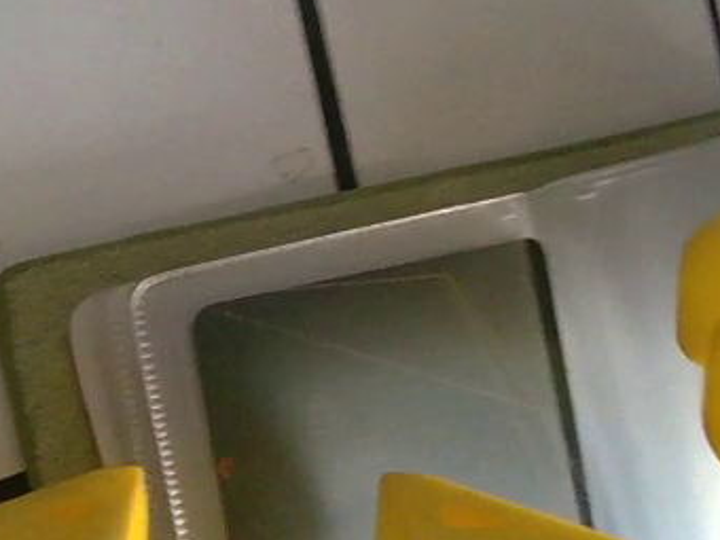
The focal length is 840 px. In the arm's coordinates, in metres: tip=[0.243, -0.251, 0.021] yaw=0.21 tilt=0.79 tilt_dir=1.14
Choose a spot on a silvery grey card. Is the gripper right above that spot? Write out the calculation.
Silvery grey card: pixel (401, 394)
Going straight down, the gripper lands at: (224, 500)
Offset right in the image ≈ 0.024 m
Offset up in the image ≈ 0.012 m
Image right, in the arm's axes = (cos(yaw), sin(yaw)) = (cos(0.21), sin(0.21)) = (0.978, 0.208)
Image up, in the arm's axes = (-sin(yaw), cos(yaw)) = (-0.208, 0.978)
Move = offset right * image right + offset up * image up = 0.024 * (0.978, 0.208) + 0.012 * (-0.208, 0.978) = (0.021, 0.017) m
Goal = tip + move = (0.243, -0.251) + (0.021, 0.017) = (0.264, -0.234) m
Length of the move = sqrt(0.021^2 + 0.017^2) = 0.027 m
Lined up (within 0.02 m)? 0.027 >= 0.02, so no
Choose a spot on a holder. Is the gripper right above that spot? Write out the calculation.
Holder: pixel (39, 363)
Going straight down, the gripper lands at: (224, 500)
Offset right in the image ≈ -0.023 m
Offset up in the image ≈ 0.017 m
Image right, in the arm's axes = (cos(yaw), sin(yaw)) = (cos(0.21), sin(0.21)) = (0.978, 0.208)
Image up, in the arm's axes = (-sin(yaw), cos(yaw)) = (-0.208, 0.978)
Move = offset right * image right + offset up * image up = -0.023 * (0.978, 0.208) + 0.017 * (-0.208, 0.978) = (-0.026, 0.012) m
Goal = tip + move = (0.243, -0.251) + (-0.026, 0.012) = (0.217, -0.239) m
Length of the move = sqrt((-0.026)^2 + 0.012^2) = 0.029 m
Lined up (within 0.02 m)? 0.029 >= 0.02, so no
